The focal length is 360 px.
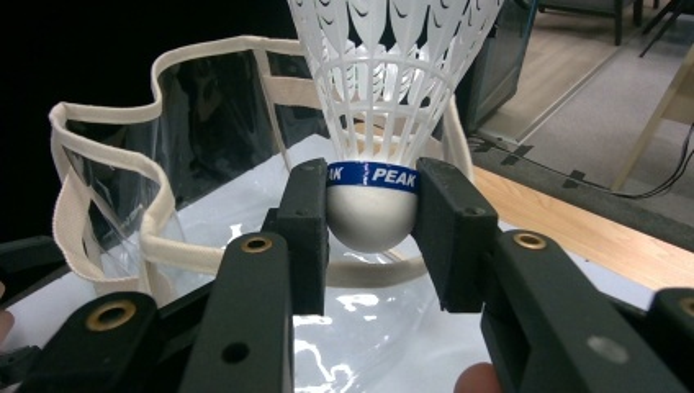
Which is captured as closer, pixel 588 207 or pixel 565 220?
pixel 565 220

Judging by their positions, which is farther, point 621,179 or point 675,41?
point 675,41

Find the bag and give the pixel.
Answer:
(139,203)

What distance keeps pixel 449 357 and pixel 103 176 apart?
0.29 metres

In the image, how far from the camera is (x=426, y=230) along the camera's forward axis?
0.10m

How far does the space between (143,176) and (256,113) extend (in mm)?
175

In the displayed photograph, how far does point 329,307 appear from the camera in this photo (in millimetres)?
336

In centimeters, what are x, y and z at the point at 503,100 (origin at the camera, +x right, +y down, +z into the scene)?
(83.6, -50.9, 188.9)

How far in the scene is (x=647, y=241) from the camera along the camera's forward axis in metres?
0.39

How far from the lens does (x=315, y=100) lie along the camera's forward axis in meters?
0.31

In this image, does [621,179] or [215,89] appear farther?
[621,179]

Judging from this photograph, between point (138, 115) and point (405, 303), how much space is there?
26.7cm

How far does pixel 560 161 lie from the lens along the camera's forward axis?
1.60 meters

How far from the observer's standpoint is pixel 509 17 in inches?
57.97

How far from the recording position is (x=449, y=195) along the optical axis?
85 mm

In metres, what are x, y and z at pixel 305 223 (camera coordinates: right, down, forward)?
(-0.009, 0.006, 0.077)

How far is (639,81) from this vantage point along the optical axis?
2.15m

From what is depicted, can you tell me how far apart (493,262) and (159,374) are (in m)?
0.07
